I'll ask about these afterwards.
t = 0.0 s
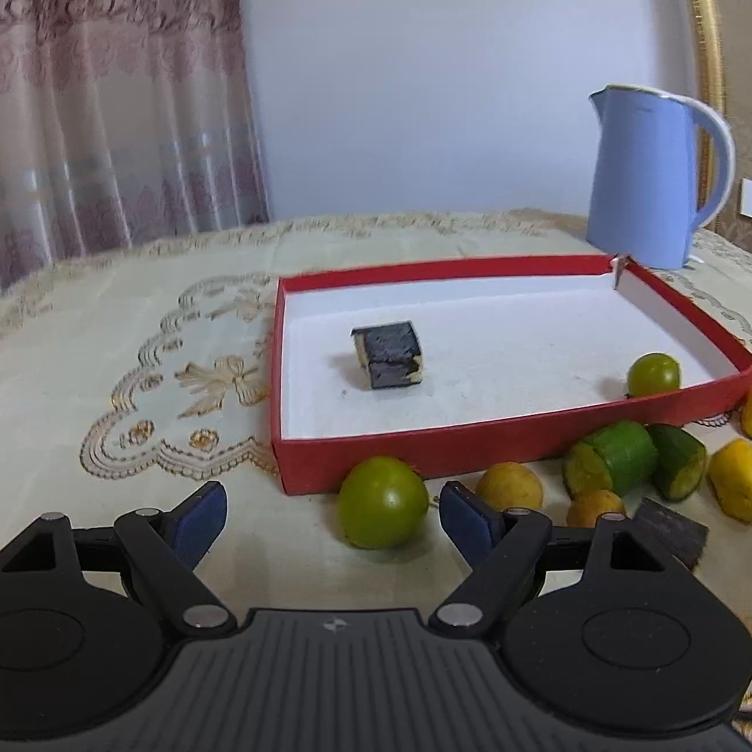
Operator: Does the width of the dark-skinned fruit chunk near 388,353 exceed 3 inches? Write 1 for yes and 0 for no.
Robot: 0
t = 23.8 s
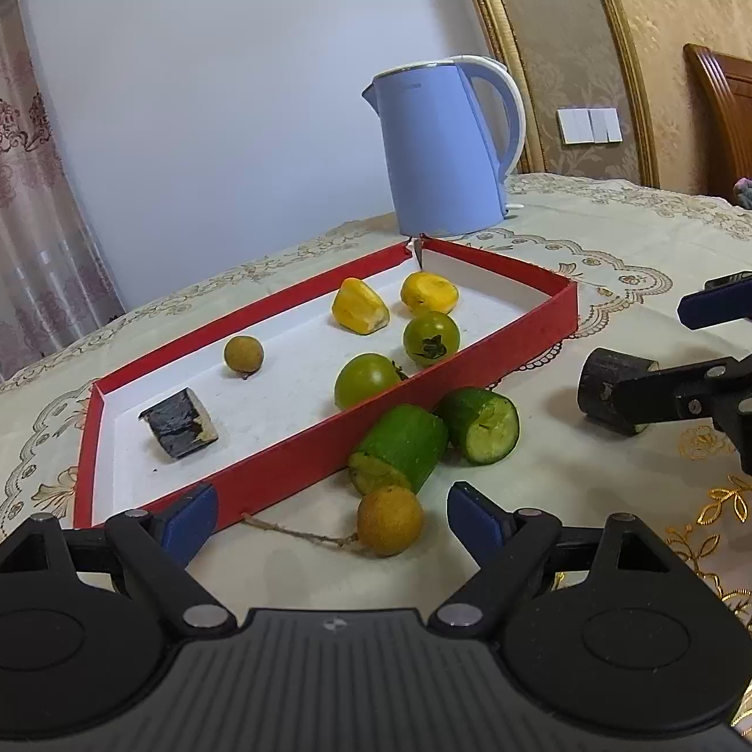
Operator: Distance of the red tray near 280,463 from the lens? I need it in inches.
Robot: around 7.3 inches
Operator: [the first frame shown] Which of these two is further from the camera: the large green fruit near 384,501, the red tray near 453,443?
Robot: the red tray
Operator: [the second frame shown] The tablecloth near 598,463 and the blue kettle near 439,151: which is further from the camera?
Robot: the blue kettle
